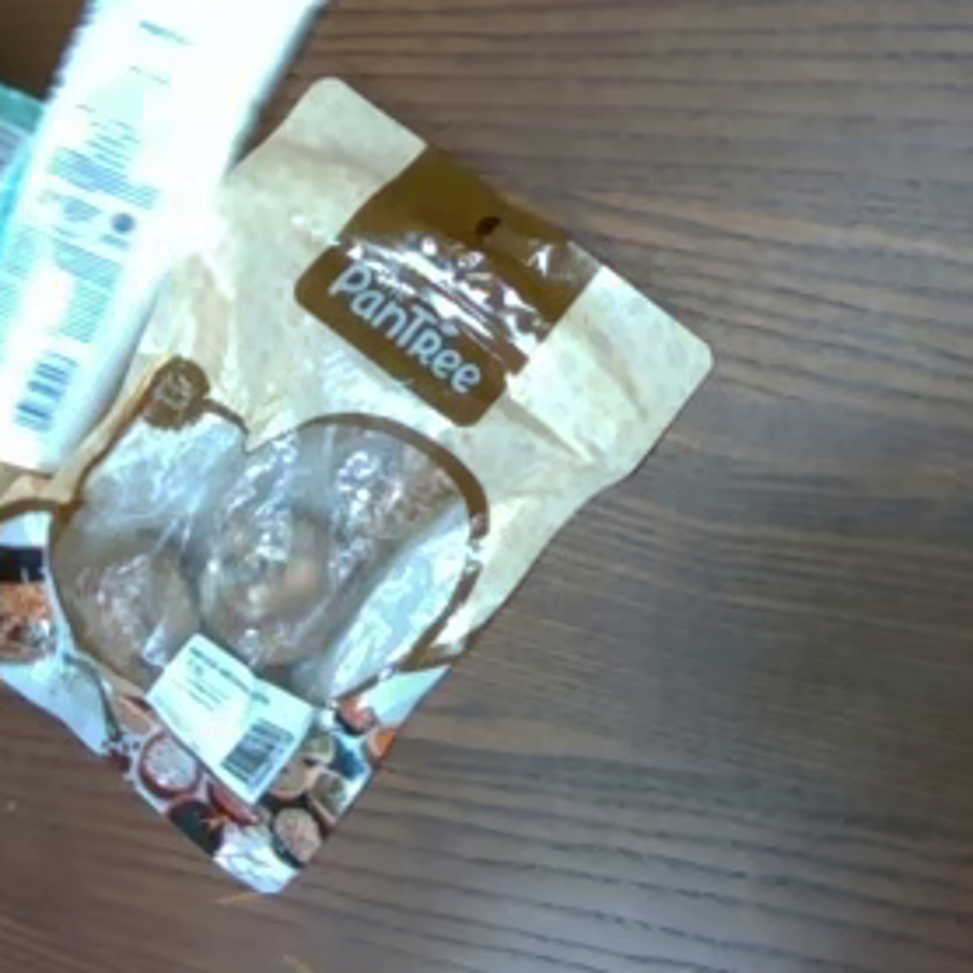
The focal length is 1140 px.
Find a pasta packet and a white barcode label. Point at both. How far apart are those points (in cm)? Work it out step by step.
Pasta packet: at (411, 376), depth ≈ 34.7 cm
White barcode label: at (239, 722), depth ≈ 36.4 cm
Difference across the image ≈ 12.5 cm
Depth difference = 36.4 − 34.7 = 1.7 cm
Straight-line distance = √(difference across the image² + depth difference²) = √(12.5² + 1.7²) = 12.6 cm
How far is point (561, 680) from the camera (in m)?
0.351
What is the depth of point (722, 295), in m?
0.342
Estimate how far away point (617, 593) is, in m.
0.347
